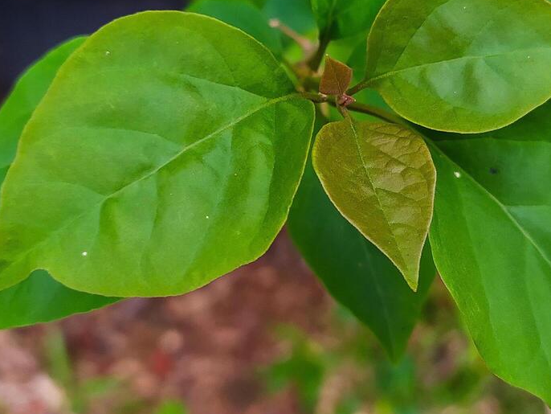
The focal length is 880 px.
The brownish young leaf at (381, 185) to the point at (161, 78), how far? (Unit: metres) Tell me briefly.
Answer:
It's about 0.045 m.
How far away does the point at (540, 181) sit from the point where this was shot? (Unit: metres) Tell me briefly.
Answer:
Depth: 0.178 m.
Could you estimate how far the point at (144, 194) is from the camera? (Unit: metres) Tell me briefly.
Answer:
0.159 m or so.
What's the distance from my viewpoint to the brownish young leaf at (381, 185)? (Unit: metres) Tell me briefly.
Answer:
It's about 0.163 m away.
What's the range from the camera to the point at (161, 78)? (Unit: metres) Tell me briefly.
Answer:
It's 0.165 m away.
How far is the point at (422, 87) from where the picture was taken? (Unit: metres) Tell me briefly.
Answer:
Maybe 0.175 m.
